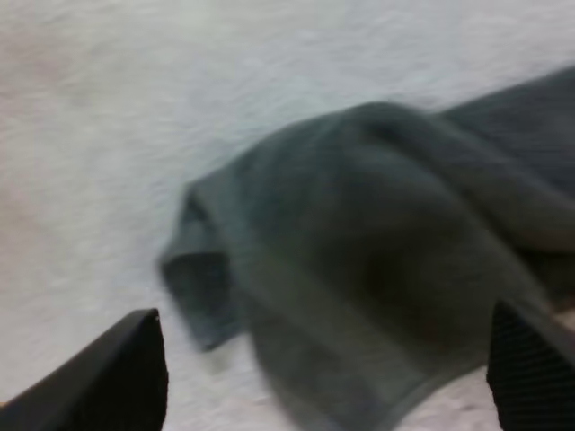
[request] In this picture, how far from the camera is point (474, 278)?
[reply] It's about 25.7 centimeters away.
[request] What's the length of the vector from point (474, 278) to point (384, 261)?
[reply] Straight line: 4.4 centimeters.
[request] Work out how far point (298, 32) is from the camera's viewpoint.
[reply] 31.1 centimeters from the camera.
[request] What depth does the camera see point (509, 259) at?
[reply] It's 24.9 centimeters away.
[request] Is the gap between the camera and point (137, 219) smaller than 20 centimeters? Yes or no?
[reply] no
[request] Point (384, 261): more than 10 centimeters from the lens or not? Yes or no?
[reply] yes
